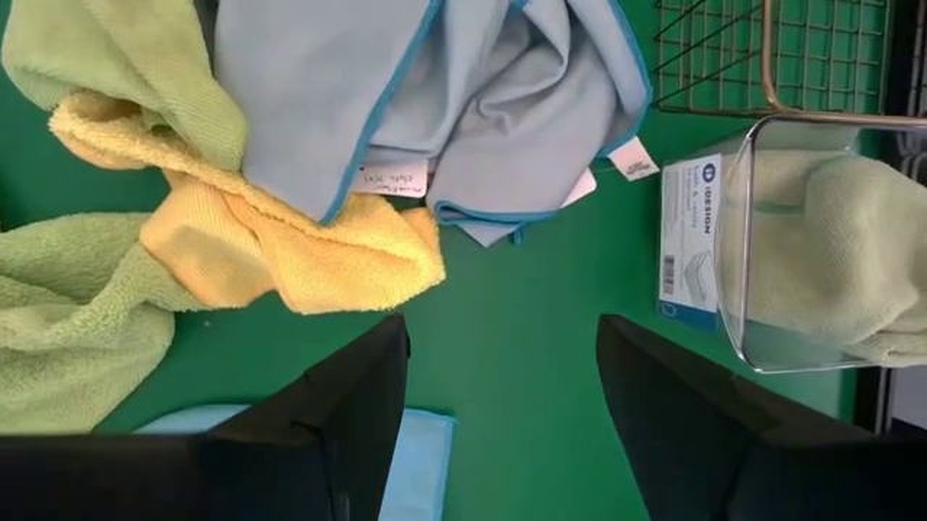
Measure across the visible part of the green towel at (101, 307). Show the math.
Real size ≈ 12.5 cm
Edge pixels: (101, 214), (101, 418)
Size in the image = 418 − 214 = 204 px
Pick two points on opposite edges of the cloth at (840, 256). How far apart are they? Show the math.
Real size ≈ 13.1 cm
Edge pixels: (836, 347), (845, 153)
Size in the image = √((845 − 836)² + (347 − 153)²) = 194 px
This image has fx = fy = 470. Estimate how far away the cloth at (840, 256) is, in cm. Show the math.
Distance = focal length × real size / size in the image = 470 × 13.1 / 194 = 31.7 cm
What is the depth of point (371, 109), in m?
0.275
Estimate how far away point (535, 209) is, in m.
0.333
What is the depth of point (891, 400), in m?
0.441
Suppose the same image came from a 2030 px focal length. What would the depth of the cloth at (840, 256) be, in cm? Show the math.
Distance = focal length × real size / size in the image = 2030 × 13.1 / 194 = 137.1 cm
